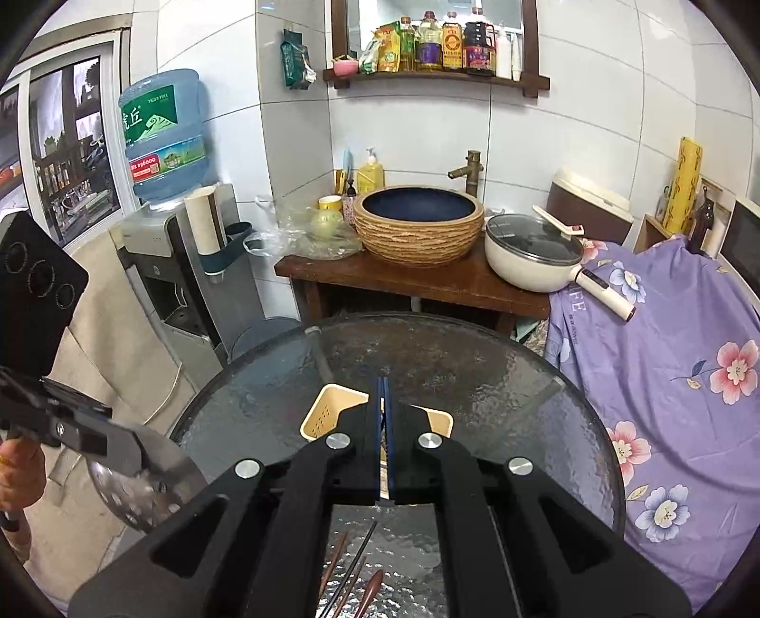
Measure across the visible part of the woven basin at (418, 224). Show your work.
Physical size ≈ 35.7 cm
Edge pixels: (354, 226), (482, 226)
Apparent size = 482 − 354 = 128 px
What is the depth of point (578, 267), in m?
0.604
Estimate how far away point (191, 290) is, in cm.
73.4
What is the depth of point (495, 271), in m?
0.742
